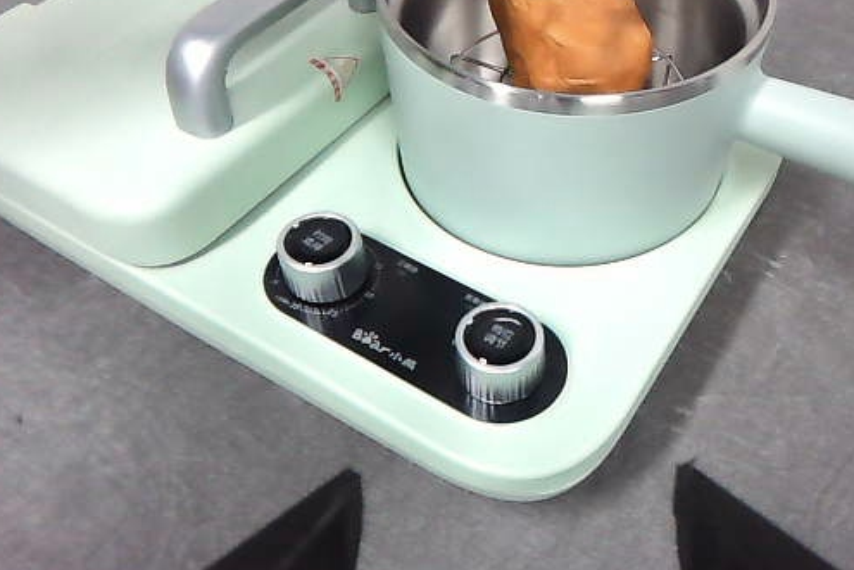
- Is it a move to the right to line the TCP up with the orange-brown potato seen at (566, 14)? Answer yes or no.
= yes
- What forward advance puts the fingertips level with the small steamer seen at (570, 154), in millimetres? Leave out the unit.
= 177
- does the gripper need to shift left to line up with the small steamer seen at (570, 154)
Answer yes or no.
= no
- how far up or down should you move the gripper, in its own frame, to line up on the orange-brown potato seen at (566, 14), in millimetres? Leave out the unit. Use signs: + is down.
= -68
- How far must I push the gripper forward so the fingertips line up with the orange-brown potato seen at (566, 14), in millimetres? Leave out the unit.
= 221
